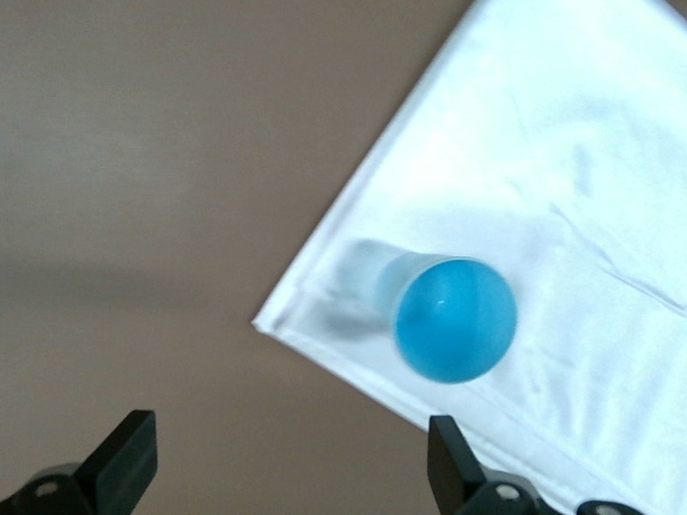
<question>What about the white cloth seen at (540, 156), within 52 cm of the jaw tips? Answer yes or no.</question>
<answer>Yes</answer>
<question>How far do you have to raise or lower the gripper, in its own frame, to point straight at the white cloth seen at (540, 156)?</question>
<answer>12.0 cm up</answer>
